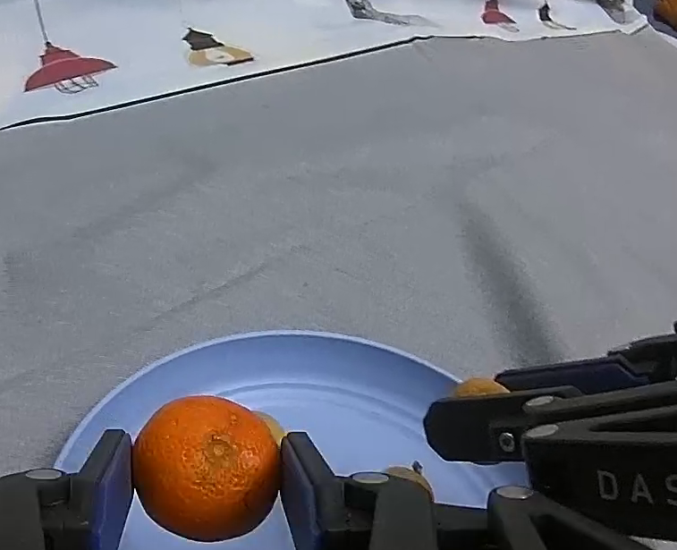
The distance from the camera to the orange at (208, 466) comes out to 13.4 cm.
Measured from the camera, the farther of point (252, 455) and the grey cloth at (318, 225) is the grey cloth at (318, 225).
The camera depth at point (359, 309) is 35.4 cm.
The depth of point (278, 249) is 37.7 cm.
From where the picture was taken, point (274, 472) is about 14.0 cm away.
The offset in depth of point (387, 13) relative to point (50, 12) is 24.6 cm.
